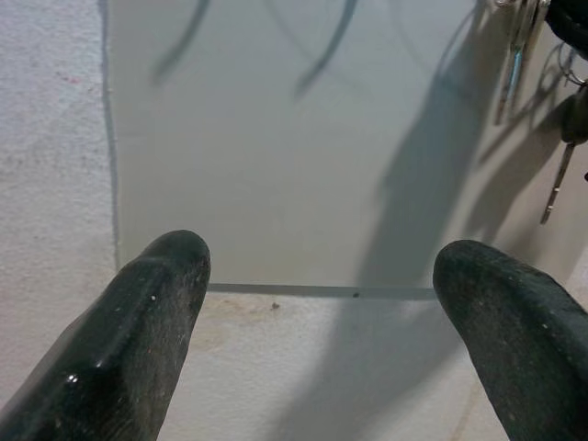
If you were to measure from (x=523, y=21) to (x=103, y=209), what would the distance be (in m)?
0.228

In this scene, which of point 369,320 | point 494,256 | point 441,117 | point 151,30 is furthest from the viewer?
point 369,320

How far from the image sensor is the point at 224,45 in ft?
0.552

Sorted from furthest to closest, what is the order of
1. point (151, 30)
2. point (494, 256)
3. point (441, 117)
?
point (441, 117) > point (151, 30) > point (494, 256)

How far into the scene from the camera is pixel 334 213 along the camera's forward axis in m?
0.214

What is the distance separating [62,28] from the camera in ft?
0.519

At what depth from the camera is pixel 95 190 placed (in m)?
0.189

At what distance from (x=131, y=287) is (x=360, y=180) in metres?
0.156

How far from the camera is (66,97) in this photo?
169 millimetres

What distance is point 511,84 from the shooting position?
0.642 ft

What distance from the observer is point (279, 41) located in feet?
0.562

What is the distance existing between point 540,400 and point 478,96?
170 mm

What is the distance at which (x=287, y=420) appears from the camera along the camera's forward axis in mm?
288

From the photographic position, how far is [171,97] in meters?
0.175

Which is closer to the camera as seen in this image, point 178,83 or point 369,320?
point 178,83

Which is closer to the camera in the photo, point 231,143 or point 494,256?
point 494,256

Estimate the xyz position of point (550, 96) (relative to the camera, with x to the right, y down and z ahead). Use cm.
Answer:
(13.3, -6.8, 20.2)

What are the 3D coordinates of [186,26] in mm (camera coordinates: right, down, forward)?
(-50, -86, 163)

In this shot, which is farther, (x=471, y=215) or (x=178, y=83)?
(x=471, y=215)

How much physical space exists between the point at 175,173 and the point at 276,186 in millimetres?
52

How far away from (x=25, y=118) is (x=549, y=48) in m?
0.254

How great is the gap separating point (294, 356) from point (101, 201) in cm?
15.7

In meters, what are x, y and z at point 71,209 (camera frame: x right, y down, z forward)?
(-0.118, -0.008, 0.191)
